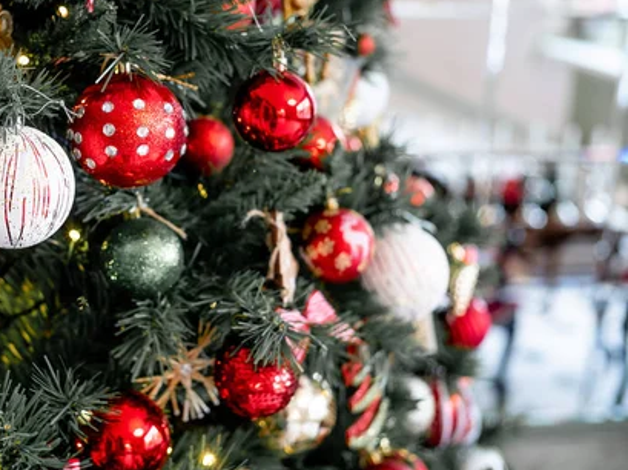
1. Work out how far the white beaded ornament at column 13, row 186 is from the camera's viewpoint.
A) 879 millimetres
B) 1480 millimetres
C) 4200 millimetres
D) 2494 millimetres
A
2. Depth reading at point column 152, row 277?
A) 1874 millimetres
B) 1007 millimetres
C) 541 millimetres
B
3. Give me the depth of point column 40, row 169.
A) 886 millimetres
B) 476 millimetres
A
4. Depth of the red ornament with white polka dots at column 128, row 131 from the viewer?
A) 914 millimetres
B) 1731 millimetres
A
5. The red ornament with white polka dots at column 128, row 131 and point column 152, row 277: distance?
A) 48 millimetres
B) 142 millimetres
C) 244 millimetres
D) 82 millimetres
B
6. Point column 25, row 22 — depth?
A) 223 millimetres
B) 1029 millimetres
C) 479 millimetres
B
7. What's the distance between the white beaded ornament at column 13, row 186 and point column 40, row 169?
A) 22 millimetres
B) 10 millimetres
A
